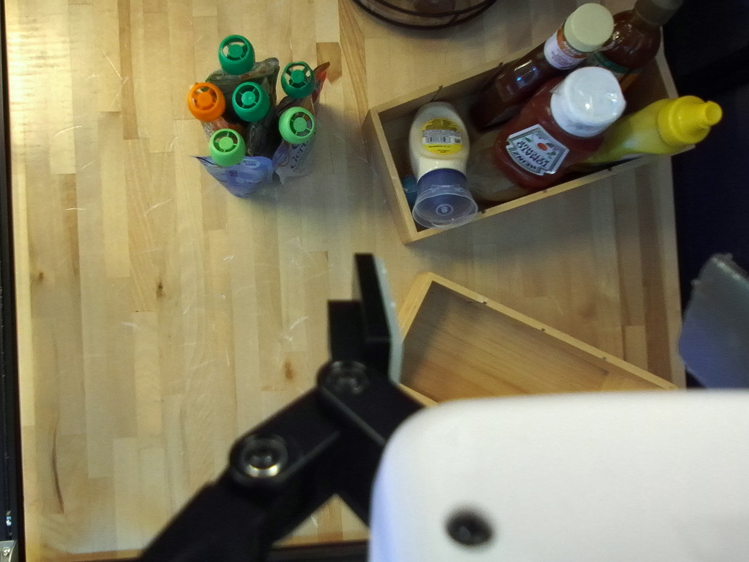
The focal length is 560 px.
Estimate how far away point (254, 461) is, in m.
0.093
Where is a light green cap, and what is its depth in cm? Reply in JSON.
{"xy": [226, 143], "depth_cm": 49.0}
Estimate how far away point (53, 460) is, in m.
0.623
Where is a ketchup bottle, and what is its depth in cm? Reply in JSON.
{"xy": [548, 140], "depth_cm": 50.0}
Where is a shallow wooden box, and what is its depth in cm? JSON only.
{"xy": [389, 117], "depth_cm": 60.7}
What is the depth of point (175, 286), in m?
0.632
